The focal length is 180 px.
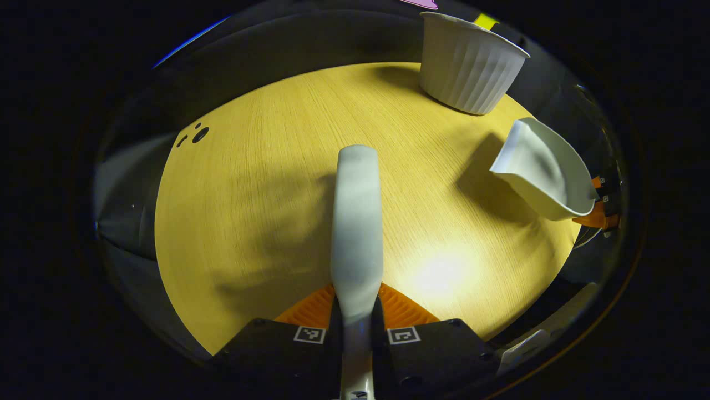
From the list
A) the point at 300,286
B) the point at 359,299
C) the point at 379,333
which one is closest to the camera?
the point at 379,333

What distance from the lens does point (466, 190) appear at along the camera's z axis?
0.206 m

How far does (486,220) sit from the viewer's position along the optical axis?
192 millimetres

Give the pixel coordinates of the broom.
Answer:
[356, 222]

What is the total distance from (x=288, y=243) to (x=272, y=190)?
79 millimetres

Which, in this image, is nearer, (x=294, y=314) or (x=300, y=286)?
(x=294, y=314)

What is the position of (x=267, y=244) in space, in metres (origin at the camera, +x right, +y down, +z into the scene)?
(-0.104, 0.059, 0.190)

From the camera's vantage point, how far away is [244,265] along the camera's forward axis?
0.595ft

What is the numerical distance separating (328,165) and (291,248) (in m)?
0.124

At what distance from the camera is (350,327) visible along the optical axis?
0.087m

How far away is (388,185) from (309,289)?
16.7 centimetres

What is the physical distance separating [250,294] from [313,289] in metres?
0.089

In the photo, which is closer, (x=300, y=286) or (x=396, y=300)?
(x=396, y=300)

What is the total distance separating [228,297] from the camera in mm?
165

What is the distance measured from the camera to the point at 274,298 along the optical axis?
16.8 centimetres

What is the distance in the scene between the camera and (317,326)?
0.072 metres

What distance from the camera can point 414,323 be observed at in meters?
0.073

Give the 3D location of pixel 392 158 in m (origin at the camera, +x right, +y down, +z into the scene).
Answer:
(0.051, -0.065, 0.223)
